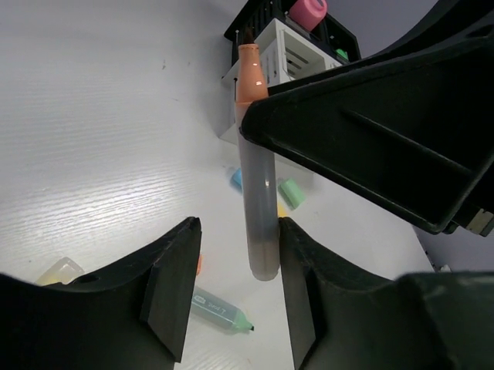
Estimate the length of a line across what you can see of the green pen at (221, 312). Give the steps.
True span ≈ 2.3 cm
Opposite edges: (216, 323), (227, 302)
Span in pixels = √((227 − 216)² + (323 − 302)²) = 24 px
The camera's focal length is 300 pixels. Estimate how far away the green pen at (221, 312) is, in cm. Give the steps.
Distance = focal length × true span ÷ span in pixels = 300 × 2.3 ÷ 24 = 28.8 cm
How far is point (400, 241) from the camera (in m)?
0.610
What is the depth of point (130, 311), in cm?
6.8
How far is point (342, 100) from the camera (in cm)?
10.2
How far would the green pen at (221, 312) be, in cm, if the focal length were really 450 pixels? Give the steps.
Distance = focal length × true span ÷ span in pixels = 450 × 2.3 ÷ 24 = 43.1 cm
